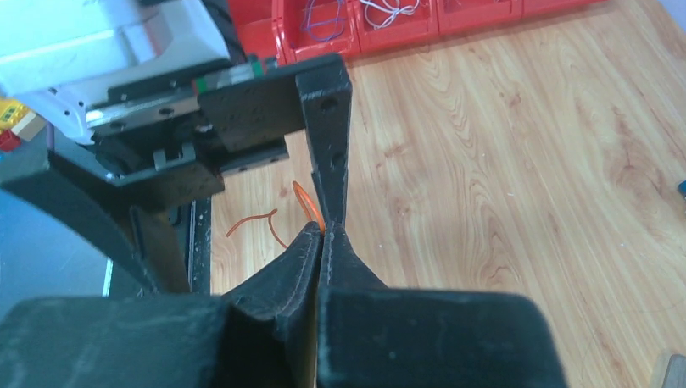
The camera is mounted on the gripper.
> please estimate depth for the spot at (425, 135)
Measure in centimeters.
approximately 51.8 cm
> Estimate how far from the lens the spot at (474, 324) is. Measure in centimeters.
approximately 3.2 cm
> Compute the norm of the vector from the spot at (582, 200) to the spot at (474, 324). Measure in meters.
approximately 0.489 m
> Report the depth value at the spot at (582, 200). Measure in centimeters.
approximately 43.7 cm
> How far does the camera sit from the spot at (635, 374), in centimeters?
approximately 36.0 cm
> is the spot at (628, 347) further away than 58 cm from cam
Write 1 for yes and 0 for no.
0
